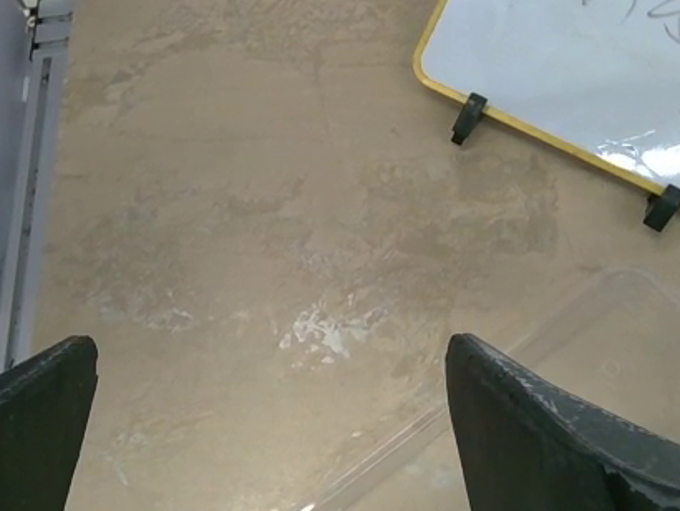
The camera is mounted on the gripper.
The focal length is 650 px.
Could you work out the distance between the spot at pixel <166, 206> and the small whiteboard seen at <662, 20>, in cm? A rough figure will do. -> 37 cm.
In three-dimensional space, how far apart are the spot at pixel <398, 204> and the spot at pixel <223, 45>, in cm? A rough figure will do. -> 21 cm.
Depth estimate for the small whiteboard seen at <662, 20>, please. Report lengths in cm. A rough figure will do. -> 43 cm.
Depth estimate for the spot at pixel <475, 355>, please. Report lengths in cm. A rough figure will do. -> 13 cm.
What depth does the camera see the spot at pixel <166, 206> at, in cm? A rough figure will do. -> 50 cm.
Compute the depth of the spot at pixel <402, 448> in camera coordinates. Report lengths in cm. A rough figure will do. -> 42 cm.
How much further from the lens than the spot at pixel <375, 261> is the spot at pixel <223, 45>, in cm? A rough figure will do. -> 8 cm.
